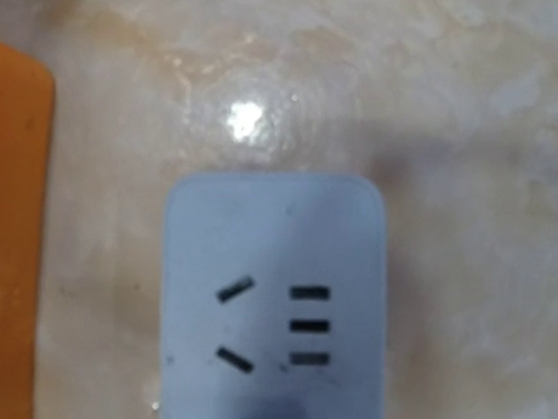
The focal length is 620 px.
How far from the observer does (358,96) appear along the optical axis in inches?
5.77

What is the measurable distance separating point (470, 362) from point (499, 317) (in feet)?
0.042

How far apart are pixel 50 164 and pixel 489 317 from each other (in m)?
0.114

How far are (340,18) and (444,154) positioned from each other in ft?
0.137

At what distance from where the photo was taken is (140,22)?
0.486 ft

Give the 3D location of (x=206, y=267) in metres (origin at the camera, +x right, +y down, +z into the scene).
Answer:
(-0.014, 0.011, 0.119)

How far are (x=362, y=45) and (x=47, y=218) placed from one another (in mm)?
88

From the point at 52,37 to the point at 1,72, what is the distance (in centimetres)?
3.3

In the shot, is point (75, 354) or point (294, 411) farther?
point (75, 354)

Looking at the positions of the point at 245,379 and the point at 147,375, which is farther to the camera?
the point at 147,375

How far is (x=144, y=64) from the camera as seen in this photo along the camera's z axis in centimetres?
14.8

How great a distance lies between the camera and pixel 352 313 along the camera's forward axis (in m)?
0.118

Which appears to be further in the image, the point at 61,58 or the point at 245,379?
the point at 61,58

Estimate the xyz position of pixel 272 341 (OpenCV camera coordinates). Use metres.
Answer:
(-0.001, 0.026, 0.118)

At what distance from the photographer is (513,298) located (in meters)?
0.145

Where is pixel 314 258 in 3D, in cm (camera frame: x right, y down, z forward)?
(0.7, 0.9, 11.9)

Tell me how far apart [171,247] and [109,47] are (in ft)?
0.195

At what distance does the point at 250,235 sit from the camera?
119mm

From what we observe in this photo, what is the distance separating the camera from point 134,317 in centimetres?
14.6

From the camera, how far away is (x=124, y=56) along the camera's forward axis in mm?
148

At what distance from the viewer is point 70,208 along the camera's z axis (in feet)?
0.484
